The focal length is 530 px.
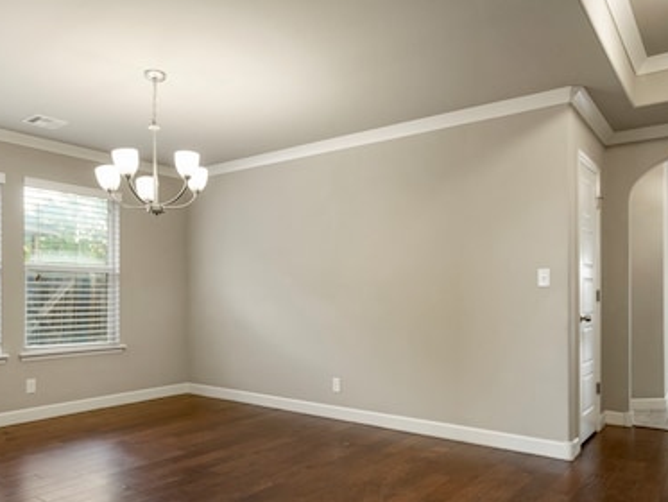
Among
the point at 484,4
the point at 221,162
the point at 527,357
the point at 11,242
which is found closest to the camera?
the point at 484,4

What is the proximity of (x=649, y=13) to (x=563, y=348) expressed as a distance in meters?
2.19

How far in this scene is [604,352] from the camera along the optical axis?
4757 mm

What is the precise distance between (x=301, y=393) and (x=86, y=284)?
246cm

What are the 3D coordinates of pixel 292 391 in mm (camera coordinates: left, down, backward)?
(420, 1433, -5233)

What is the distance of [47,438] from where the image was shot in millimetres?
4164

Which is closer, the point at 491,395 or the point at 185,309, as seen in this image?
the point at 491,395

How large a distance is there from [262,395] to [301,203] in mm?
2042

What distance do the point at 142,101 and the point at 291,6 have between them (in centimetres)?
180

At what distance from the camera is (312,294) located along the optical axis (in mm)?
5188

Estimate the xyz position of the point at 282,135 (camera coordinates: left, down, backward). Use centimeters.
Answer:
(49, -105, -501)

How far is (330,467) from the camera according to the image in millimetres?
3515

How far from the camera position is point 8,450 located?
12.5 ft

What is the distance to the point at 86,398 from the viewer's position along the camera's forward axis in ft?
16.9

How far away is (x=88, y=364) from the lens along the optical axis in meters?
5.20

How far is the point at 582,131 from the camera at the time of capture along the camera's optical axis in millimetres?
4237

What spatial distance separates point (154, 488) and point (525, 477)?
2337mm

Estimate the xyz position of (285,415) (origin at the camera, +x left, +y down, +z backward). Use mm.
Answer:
(476, 1613, -5039)

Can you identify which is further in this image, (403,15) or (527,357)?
(527,357)

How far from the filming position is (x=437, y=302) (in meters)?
4.39

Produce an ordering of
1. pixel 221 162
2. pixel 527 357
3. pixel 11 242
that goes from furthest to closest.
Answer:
pixel 221 162, pixel 11 242, pixel 527 357

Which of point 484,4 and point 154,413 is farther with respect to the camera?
point 154,413

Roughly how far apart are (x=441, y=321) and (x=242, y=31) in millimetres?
2620
